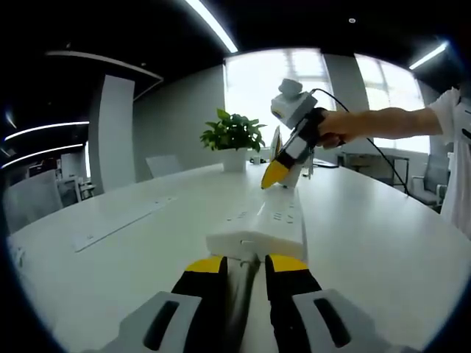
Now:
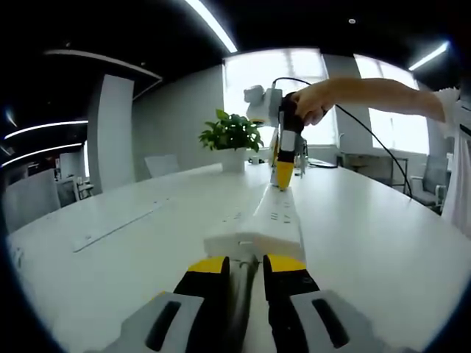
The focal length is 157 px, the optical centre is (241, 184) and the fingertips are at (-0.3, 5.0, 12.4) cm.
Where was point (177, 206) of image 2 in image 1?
[179, 206]
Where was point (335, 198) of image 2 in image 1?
[337, 197]
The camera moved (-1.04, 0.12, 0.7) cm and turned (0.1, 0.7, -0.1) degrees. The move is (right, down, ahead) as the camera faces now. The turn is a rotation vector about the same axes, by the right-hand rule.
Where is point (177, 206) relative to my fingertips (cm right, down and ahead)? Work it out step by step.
In image 1: (179, 206)
Lens distortion: small
Corrected for the turn = (179, 206) rotated by (-0.1, -0.7, 0.1) degrees = (177, 206)
Disparity in x = 177 − 177 = 0 px, too small to triangulate
Depth by eye ≈ 32.8 cm
Right of the camera ≈ -14.4 cm
Down from the camera ≈ 5.0 cm
From the fingertips = (right, down, depth) − fingertips = (-14.4, 5.0, 32.8) − (-0.3, 5.0, 12.4) = (-14.1, 0.0, 20.4) cm
Would the fingertips close on that exact spot? no
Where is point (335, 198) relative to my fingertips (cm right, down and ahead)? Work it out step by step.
In image 1: (337, 197)
Lens distortion: too large to triangulate
Depth by eye ≈ 28.8 cm
Right of the camera ≈ 19.7 cm
Down from the camera ≈ 3.0 cm
From the fingertips = (right, down, depth) − fingertips = (19.7, 3.0, 28.8) − (-0.3, 5.0, 12.4) = (20.0, -2.0, 16.4) cm
Would the fingertips close on that exact spot? no
